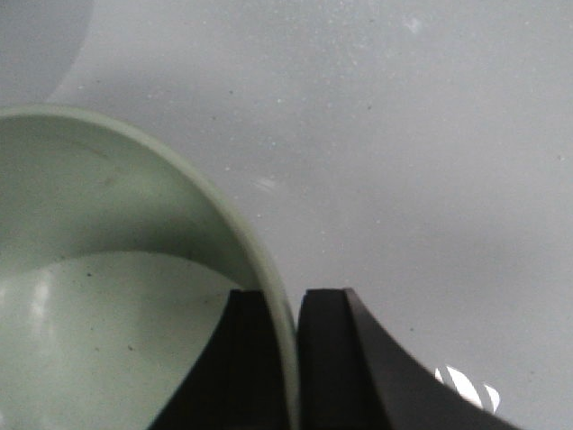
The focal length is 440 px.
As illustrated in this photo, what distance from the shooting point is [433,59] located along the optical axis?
16.8cm

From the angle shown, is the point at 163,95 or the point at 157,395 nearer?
the point at 157,395

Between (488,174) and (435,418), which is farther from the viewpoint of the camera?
(488,174)

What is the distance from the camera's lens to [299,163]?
17.5 cm

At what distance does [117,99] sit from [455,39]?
0.139 meters

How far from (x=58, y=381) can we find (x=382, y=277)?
0.404 feet

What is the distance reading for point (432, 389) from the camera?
0.077 m

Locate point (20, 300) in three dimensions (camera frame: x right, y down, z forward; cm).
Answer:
(-9.5, 3.1, 16.0)

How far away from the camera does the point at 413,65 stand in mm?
169

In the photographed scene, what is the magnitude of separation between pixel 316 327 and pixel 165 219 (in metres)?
0.079

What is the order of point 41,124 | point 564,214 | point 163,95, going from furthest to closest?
point 163,95
point 564,214
point 41,124

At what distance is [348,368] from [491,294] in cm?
9.6

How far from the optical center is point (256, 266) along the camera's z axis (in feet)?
0.532

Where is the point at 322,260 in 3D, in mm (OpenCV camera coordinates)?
(14, 18, 172)

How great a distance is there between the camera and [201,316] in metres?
0.161

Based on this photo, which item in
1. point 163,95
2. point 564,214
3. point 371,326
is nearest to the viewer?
point 371,326

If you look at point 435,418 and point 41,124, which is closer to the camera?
point 435,418

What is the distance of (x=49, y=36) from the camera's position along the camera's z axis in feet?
0.648

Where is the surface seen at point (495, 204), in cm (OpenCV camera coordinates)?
(7.5, -0.4, 16.2)

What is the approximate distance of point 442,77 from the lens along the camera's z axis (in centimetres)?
16.7

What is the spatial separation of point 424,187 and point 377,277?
0.038 meters

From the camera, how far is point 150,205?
15.3 cm

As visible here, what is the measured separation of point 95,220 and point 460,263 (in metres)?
0.131
